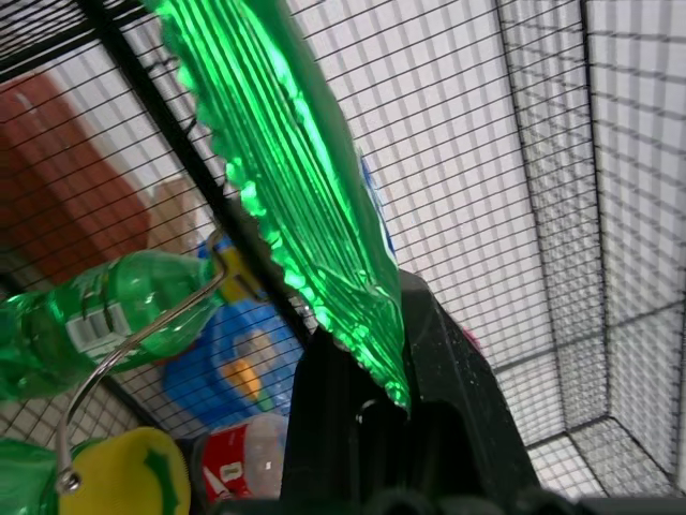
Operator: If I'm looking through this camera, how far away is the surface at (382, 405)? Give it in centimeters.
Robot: I'd estimate 6.5 centimeters.
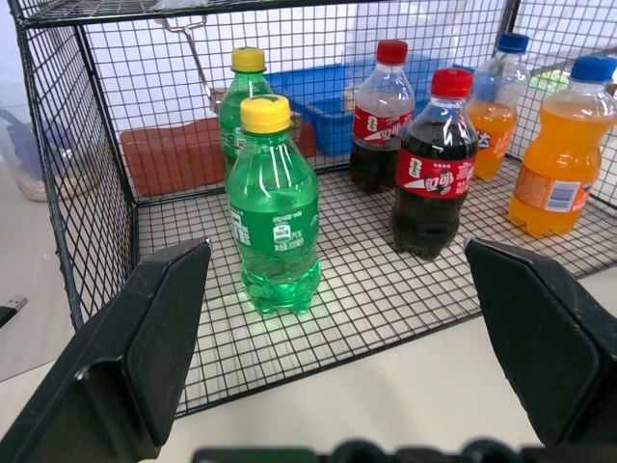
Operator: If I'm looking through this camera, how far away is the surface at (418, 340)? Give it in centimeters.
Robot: I'd estimate 27.1 centimeters.
